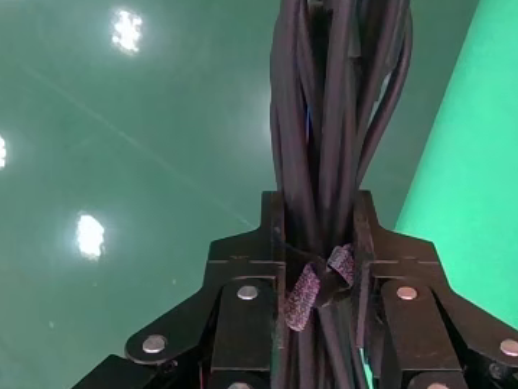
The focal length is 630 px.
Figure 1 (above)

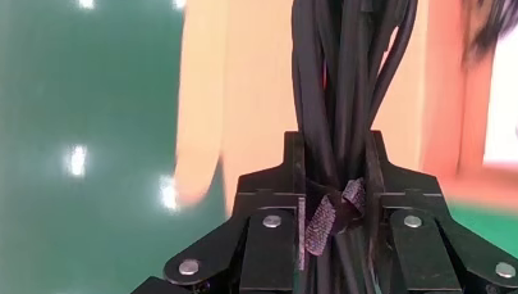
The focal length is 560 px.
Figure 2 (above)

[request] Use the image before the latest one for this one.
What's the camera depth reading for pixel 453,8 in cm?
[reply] 42.9 cm.
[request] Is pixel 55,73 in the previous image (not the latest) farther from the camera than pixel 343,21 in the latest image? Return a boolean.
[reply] True
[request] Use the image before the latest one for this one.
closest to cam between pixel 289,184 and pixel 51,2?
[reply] Pixel 289,184.
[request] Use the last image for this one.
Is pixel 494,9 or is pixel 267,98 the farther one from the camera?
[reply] Pixel 267,98.
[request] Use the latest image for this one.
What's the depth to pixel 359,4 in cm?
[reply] 14.7 cm.
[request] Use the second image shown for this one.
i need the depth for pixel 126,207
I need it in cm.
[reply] 65.3 cm.
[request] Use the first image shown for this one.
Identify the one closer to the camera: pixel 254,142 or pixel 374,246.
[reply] Pixel 374,246.
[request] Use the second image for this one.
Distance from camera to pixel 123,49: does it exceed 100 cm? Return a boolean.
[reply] False
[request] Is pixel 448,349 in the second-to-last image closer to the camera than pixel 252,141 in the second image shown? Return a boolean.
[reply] True
